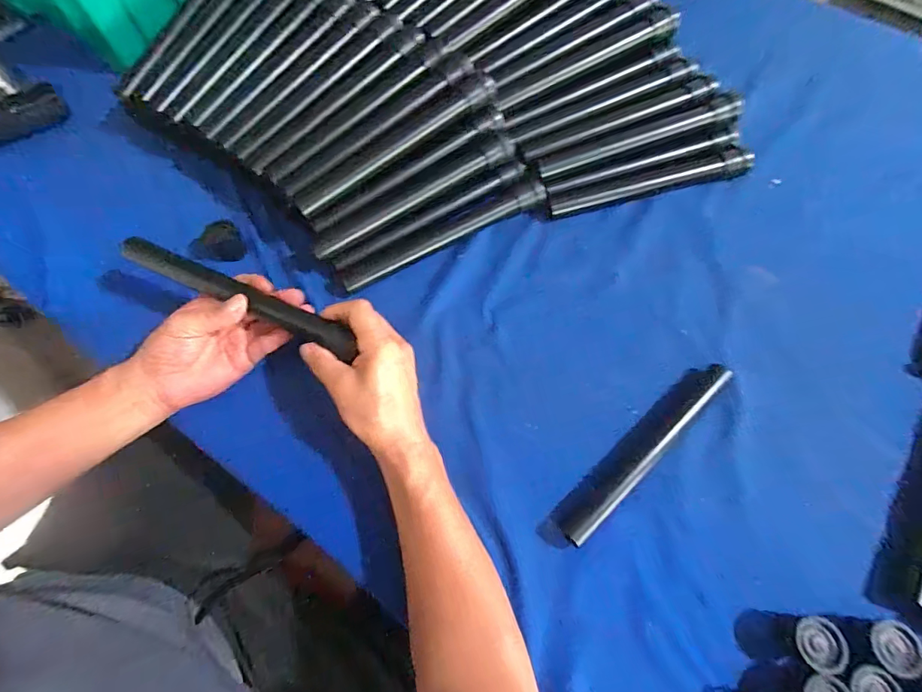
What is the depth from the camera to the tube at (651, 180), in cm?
50.0
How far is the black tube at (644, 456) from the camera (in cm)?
39.7
